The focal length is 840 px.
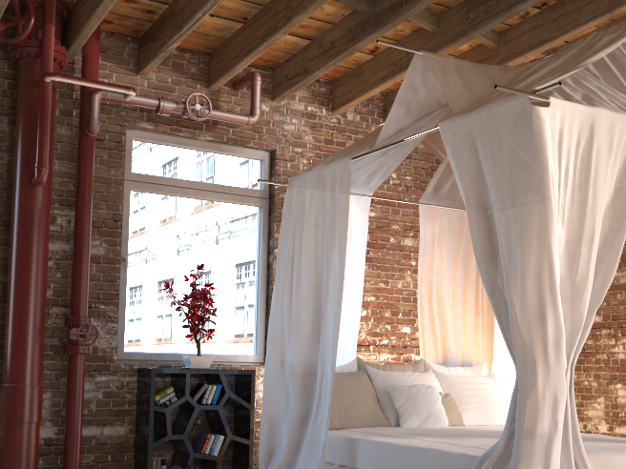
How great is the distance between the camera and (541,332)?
3649 millimetres

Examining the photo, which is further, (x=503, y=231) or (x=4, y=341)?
(x=4, y=341)

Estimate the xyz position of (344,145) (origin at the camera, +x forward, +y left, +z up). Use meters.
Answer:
(7.49, -0.28, 0.78)

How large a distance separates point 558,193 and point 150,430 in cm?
351

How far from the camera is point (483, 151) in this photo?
3997 mm

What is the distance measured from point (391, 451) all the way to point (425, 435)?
473 mm

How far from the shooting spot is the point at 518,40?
20.9 ft

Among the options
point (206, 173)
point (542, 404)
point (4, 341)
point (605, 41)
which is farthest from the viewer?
point (206, 173)

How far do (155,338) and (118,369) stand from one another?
401 millimetres

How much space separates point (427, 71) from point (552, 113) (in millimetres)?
1282

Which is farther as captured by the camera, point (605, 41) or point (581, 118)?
point (605, 41)

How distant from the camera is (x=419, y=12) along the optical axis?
20.0 feet

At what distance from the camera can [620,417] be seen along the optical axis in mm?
7340

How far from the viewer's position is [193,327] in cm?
629

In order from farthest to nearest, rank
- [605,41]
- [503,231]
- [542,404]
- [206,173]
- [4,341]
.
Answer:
[206,173]
[4,341]
[605,41]
[503,231]
[542,404]

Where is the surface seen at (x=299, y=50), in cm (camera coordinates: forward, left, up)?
(684, 12, 146)

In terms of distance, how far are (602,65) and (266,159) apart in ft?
10.3

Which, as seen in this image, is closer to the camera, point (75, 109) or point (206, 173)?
point (75, 109)

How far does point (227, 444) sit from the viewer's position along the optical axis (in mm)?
6247

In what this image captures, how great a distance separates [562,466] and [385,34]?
3.95 m

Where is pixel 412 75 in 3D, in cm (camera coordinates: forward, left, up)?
(488, -56, 90)

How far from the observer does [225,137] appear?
691 cm

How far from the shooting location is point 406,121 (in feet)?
16.8
